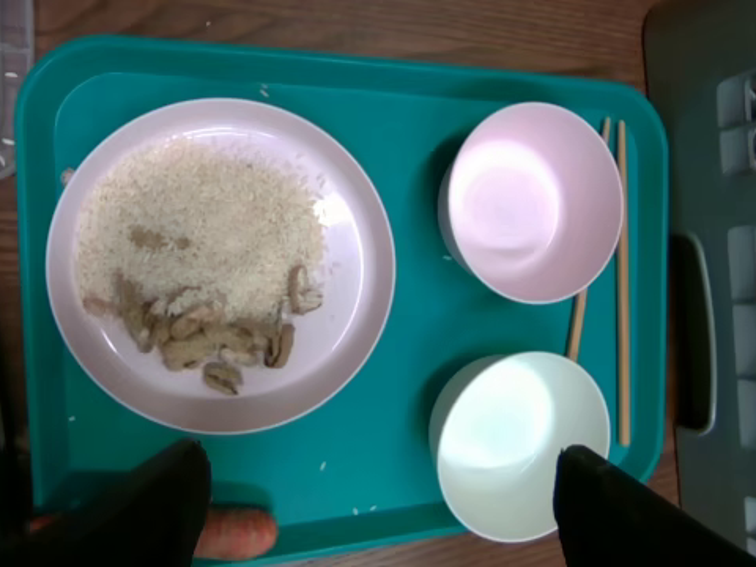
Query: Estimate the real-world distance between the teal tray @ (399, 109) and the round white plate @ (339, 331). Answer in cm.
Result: ~14.5 cm
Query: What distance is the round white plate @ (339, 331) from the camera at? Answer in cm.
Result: ~31.6 cm
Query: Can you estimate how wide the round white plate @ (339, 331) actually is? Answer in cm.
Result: ~18.5 cm
